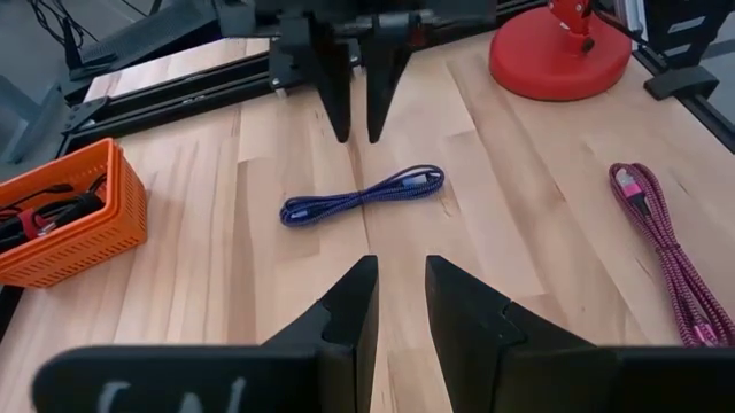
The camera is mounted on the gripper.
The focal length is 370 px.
In the left-right direction, how far is the orange bin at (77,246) from the fingers? Reply in plain English.
Answer: 30.4 centimetres to the left, approximately.
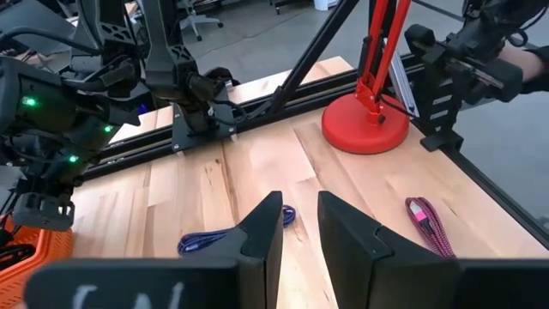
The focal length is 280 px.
In the left-right direction, how far is the orange bin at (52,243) from the fingers? Reply in plain English.
Answer: 30.9 centimetres to the left, approximately.
